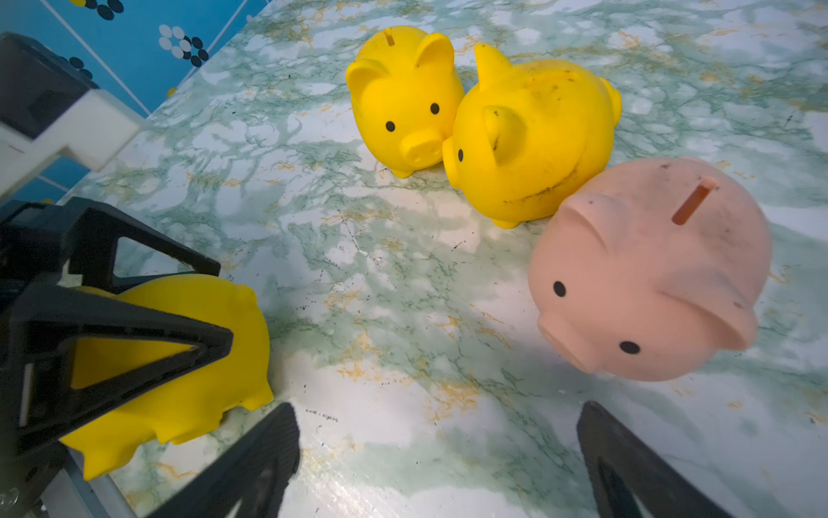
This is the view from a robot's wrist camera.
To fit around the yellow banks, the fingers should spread 3.5 in.
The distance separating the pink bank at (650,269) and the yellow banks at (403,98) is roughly 7.4 in.
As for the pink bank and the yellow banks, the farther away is the yellow banks.
